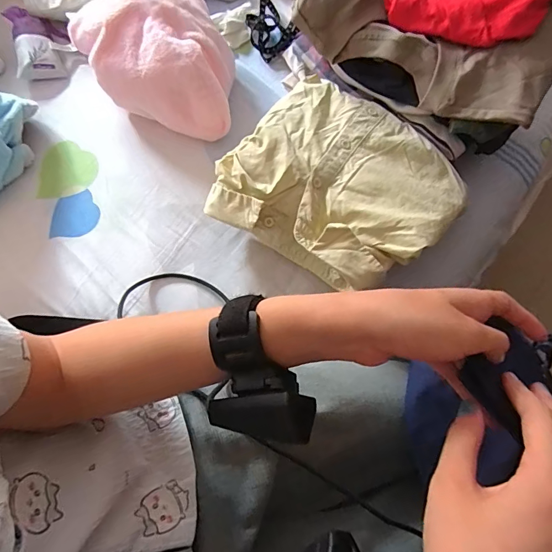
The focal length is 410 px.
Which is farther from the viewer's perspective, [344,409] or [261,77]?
[261,77]

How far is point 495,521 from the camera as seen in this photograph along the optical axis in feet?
0.624

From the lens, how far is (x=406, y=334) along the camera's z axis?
0.230 metres

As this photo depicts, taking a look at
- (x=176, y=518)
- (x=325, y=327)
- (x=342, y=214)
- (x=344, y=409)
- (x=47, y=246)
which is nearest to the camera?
(x=325, y=327)

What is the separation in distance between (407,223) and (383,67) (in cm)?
22.1

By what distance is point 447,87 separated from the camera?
18.43 inches

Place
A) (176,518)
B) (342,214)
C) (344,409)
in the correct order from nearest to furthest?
(176,518) < (344,409) < (342,214)

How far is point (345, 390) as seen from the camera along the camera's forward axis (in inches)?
16.11

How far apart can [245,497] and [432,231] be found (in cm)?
32.0

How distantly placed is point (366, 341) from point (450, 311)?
0.169 feet

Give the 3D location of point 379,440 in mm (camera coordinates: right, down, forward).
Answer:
(103, 162, 414)

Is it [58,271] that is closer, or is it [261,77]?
[58,271]

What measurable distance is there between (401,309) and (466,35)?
39.9 cm

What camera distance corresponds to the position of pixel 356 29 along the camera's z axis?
0.503 meters

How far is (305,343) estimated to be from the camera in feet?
0.816

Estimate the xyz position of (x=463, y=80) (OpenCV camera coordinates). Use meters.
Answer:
(0.219, -0.227, 0.463)

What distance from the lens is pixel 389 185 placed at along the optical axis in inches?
18.38

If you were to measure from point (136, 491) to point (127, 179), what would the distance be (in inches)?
15.30

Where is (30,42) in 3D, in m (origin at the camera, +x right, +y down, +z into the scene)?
(-0.364, -0.345, 0.586)

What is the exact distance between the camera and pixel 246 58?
0.643 m

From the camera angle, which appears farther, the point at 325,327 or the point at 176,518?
the point at 176,518

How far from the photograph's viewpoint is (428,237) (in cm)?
43.8

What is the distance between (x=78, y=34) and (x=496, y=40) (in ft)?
1.706
